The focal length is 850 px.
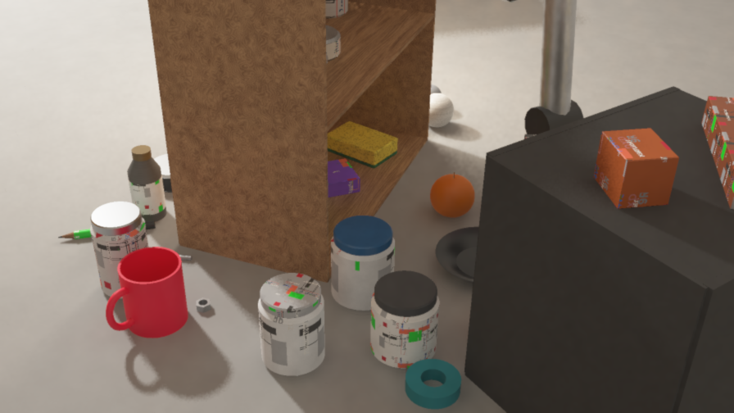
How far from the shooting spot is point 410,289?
1.085 m

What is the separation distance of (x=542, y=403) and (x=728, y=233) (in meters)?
0.300

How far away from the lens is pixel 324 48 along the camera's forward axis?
1.066m

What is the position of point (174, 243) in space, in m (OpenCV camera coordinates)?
(-0.302, 0.059, 1.341)

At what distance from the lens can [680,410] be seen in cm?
81.2

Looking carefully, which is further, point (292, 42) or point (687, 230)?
point (292, 42)

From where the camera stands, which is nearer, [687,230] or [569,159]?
[687,230]

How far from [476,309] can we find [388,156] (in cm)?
57.9

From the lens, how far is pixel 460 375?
1073mm

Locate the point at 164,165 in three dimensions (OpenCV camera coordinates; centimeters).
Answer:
(-35.1, -7.0, 147.7)

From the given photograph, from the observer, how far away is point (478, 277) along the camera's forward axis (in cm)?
100.9

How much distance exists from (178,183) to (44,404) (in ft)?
1.228

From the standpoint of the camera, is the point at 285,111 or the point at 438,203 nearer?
the point at 285,111

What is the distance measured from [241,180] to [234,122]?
9.3 cm

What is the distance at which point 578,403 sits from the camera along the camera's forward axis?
0.925 metres

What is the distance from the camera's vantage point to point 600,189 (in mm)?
871

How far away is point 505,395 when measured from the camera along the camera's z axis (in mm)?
1039

